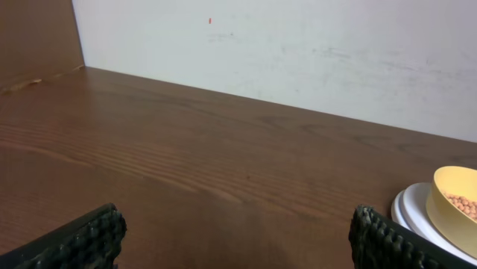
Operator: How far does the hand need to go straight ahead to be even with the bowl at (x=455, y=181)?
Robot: 18 cm
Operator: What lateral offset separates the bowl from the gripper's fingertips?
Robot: Right by 28 cm
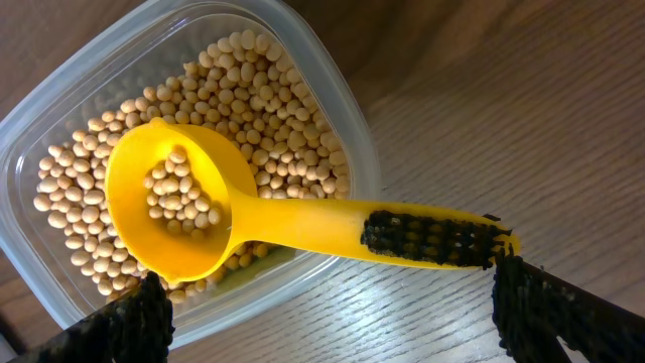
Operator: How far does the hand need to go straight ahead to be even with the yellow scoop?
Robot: 3 cm
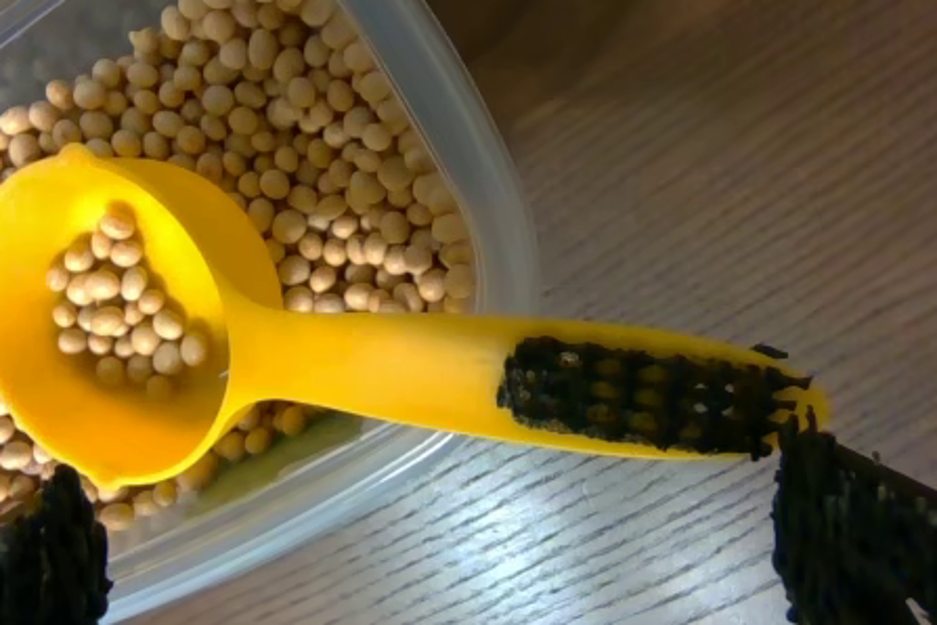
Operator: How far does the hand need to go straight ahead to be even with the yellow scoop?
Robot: 3 cm
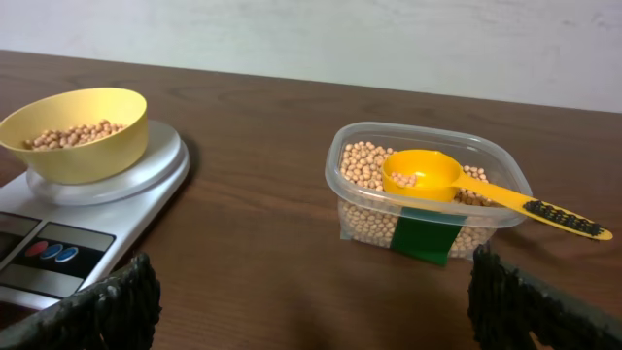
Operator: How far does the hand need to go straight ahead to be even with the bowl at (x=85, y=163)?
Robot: 17 cm
